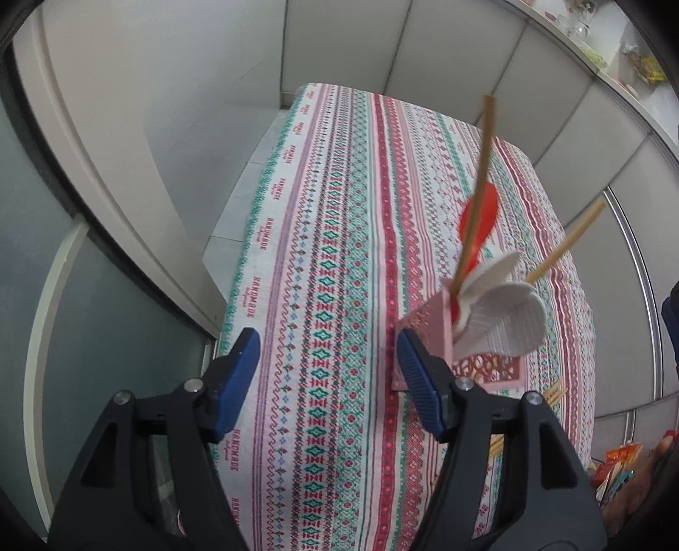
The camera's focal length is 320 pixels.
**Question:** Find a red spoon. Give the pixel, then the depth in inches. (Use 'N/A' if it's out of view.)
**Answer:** <478, 225>, 5.4 inches

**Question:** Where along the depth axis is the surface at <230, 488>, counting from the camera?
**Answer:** 6.6 inches

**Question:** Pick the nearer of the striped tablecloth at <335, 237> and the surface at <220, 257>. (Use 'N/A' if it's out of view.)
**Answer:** The striped tablecloth at <335, 237>

